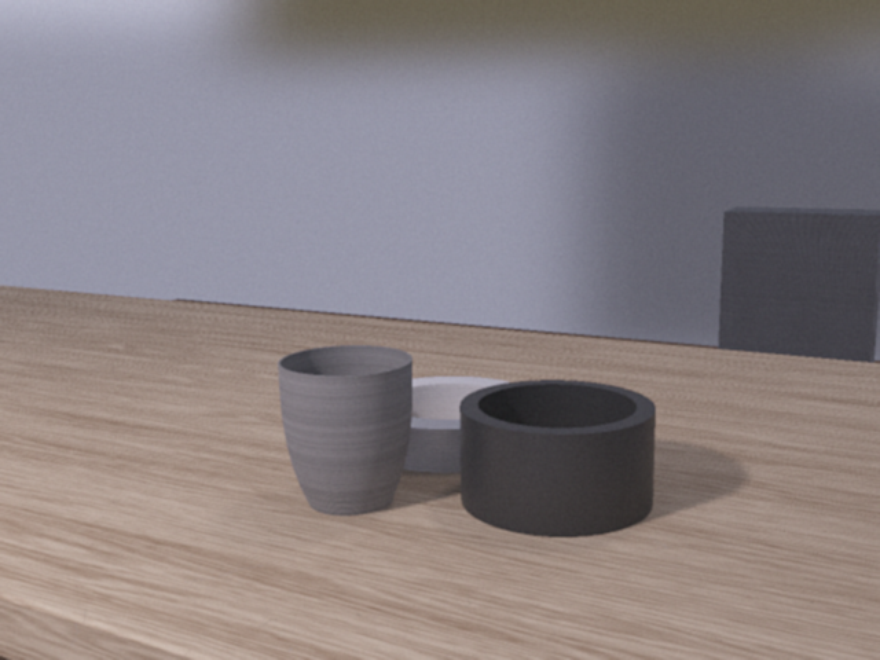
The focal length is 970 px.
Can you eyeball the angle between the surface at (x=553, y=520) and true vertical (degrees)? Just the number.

0

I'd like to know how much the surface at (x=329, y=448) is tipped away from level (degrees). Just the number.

83

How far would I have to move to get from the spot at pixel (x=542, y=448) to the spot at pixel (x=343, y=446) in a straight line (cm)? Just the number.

9

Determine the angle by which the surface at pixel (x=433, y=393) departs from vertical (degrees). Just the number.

0

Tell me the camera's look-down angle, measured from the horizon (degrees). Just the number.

12

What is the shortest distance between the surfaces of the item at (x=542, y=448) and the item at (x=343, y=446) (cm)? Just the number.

2

